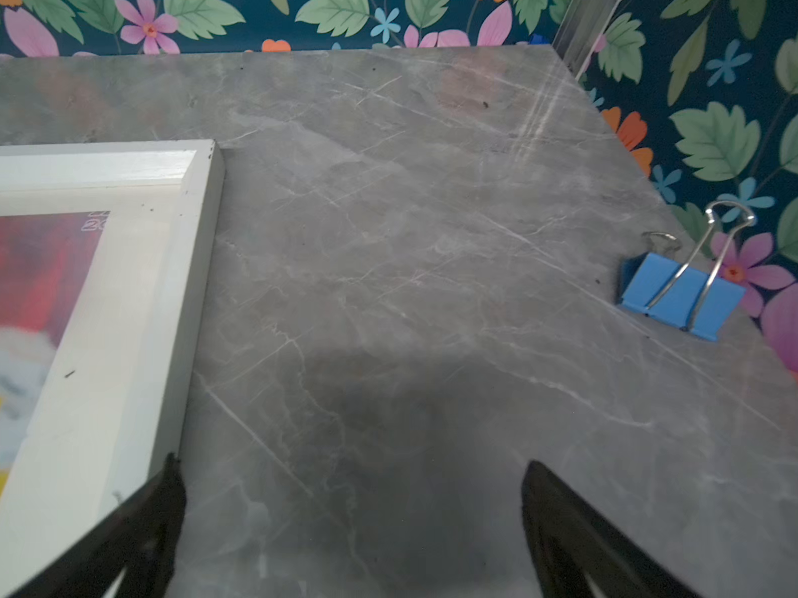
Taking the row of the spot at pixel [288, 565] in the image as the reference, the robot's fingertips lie above it.
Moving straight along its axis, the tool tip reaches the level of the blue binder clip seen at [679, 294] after 4 inches.
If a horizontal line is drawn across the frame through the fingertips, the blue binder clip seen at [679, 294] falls above it.
